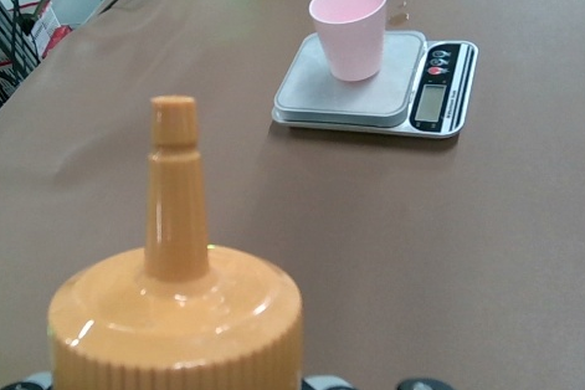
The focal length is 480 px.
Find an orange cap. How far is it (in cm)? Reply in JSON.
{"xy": [175, 321], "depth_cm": 8.5}
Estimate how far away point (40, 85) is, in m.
0.81
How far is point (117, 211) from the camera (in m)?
0.56
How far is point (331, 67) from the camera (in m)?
0.53
